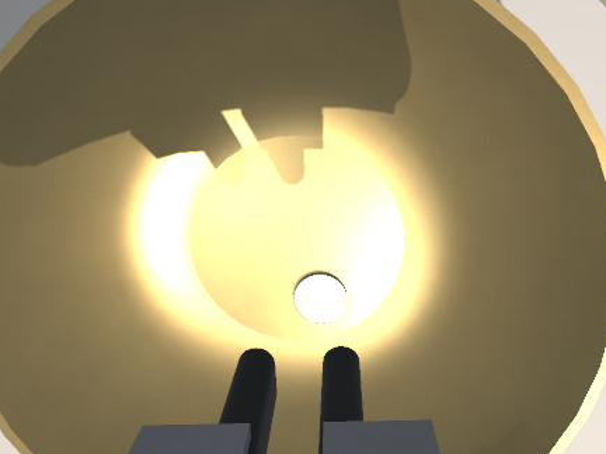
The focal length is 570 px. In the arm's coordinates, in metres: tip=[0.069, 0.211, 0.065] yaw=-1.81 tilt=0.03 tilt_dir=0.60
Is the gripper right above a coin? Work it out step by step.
Coin: at (320, 297)
Going straight down, the gripper lands at: (318, 260)
Offset right in the image ≈ 0.000 m
Offset up in the image ≈ -0.013 m
Image right, in the arm's axes = (cos(yaw), sin(yaw)) = (cos(-1.81), sin(-1.81)) = (-0.237, -0.972)
Image up, in the arm's axes = (-sin(yaw), cos(yaw)) = (0.972, -0.237)
Move = offset right * image right + offset up * image up = 0.000 * (-0.237, -0.972) + (-0.013) * (0.972, -0.237) = (-0.013, 0.003) m
Target = tip + move = (0.069, 0.211) + (-0.013, 0.003) = (0.056, 0.214) m
Distance to move = sqrt((-0.013)^2 + 0.003^2) = 0.013 m
Lined up (within 0.02 m)? 0.013 < 0.02, so yes
